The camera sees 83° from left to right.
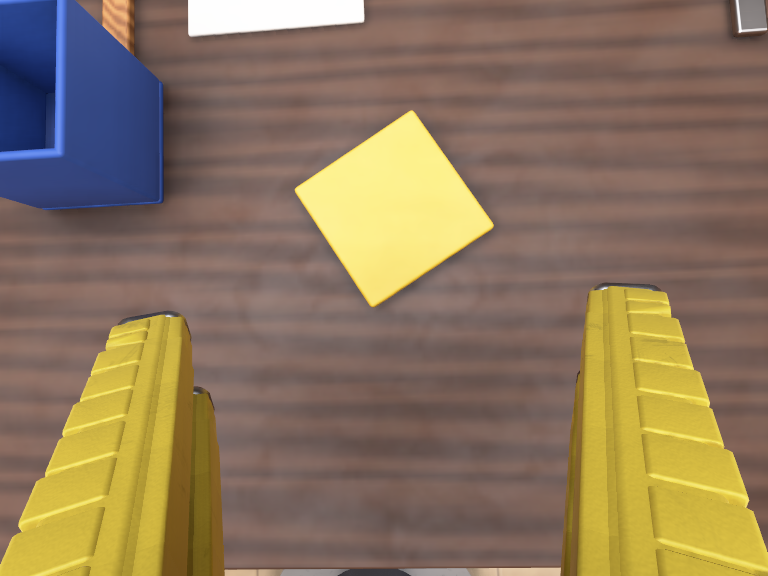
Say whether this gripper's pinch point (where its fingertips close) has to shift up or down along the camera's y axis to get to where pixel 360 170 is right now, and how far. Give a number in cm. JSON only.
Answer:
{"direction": "up", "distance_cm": 8.3}

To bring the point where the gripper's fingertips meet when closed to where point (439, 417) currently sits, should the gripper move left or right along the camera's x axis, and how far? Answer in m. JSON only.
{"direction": "right", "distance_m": 0.028}

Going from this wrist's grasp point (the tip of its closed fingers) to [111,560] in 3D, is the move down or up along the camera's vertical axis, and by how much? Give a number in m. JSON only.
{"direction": "down", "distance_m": 0.018}

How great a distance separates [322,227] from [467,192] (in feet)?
0.252

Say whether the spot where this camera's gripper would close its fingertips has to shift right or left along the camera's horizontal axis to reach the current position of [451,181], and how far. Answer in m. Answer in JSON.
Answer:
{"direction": "right", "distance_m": 0.034}

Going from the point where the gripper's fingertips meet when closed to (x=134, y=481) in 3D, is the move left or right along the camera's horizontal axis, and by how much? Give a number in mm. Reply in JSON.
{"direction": "left", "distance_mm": 45}

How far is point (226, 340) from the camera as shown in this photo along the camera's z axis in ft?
0.770

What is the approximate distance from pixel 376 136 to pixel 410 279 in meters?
0.077

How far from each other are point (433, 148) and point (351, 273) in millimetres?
78

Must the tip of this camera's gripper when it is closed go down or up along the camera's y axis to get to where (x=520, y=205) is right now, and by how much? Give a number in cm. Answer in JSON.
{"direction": "up", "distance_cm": 6.5}

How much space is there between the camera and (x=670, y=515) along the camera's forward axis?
0.062m

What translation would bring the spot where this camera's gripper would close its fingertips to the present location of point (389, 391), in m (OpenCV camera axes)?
(0.002, 0.032, 0.082)

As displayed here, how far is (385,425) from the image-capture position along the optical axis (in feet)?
0.742

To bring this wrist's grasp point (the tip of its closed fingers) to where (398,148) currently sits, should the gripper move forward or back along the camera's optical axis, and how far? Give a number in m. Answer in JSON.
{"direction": "forward", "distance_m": 0.083}

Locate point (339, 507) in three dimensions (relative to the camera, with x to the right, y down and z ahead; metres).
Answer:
(-0.023, 0.113, 0.225)

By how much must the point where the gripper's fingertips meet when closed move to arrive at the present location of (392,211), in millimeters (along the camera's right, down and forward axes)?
(4, -61, 81)

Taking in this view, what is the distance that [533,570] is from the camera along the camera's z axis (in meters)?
1.062

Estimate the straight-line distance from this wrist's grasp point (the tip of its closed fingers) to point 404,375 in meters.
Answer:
0.086

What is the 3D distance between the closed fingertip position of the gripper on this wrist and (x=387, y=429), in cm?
9.6

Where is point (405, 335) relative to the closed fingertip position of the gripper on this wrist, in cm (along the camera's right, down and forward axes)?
(1.0, 0.3, 8.4)
